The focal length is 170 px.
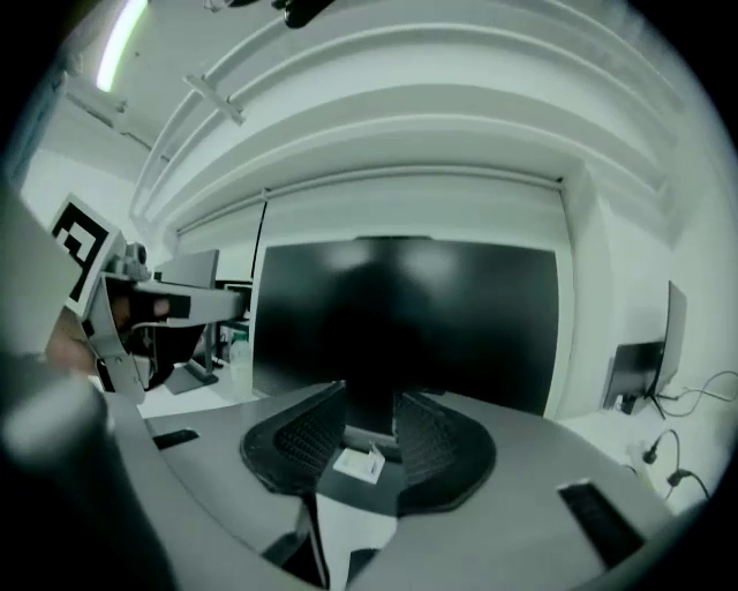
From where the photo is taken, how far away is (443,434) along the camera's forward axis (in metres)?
0.067

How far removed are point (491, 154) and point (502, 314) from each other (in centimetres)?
83.5

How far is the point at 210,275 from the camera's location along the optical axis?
1.102 ft

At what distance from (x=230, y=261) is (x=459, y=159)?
1505mm

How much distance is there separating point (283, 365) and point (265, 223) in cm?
100.5

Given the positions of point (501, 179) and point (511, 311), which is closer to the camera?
point (511, 311)

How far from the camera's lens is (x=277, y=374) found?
28.6cm

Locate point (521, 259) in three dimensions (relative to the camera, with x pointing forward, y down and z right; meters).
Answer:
(0.205, -0.055, 0.221)

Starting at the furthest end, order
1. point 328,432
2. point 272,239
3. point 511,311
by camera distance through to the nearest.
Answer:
point 272,239
point 511,311
point 328,432

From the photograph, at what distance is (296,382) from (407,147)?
3.067ft

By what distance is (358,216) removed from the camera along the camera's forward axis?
0.791m

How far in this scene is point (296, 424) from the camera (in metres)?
0.067

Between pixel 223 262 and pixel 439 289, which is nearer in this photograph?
pixel 439 289

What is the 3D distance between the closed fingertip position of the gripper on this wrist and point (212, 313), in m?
0.142

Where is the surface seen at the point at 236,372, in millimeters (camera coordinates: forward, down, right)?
(385, 205, -363)

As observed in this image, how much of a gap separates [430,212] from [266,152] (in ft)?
3.193

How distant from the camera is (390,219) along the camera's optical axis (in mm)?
751

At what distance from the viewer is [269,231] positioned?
927mm

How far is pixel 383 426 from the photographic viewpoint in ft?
0.746

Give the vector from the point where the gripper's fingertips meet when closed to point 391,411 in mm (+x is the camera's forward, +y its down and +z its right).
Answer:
(122, 115, 38)

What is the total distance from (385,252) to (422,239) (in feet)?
0.193

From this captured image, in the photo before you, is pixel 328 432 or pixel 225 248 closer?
pixel 328 432

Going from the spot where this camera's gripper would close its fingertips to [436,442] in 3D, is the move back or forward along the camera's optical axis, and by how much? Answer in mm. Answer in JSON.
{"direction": "back", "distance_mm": 36}

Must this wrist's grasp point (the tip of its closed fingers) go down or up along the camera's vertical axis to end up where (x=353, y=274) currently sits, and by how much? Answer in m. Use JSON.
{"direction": "up", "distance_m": 0.088}

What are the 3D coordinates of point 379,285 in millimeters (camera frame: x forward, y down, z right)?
(256, -17, 14)

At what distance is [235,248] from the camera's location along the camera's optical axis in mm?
1010

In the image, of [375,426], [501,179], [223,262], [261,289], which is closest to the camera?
[375,426]
